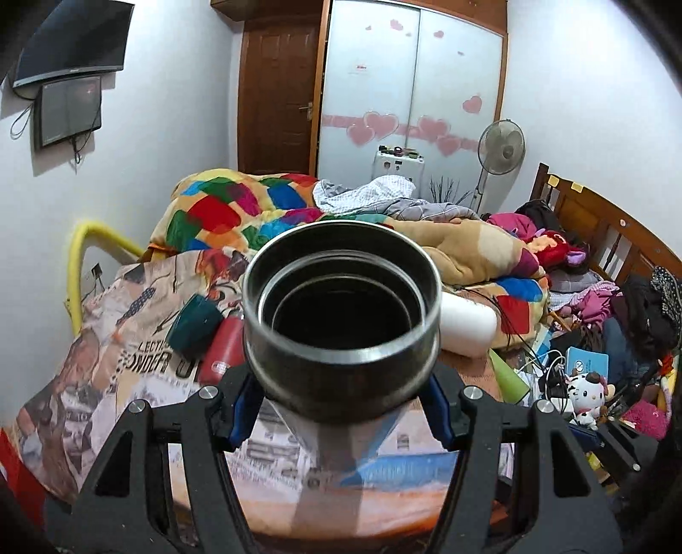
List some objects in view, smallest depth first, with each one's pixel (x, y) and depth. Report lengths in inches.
red bottle: [226, 351], 11.5 in
white bottle: [468, 328], 13.0 in
colorful patchwork blanket: [518, 304], 23.3 in
colorful patchwork blanket: [215, 208], 28.6 in
electric fan: [501, 145], 53.3 in
brown wooden door: [278, 67], 76.3 in

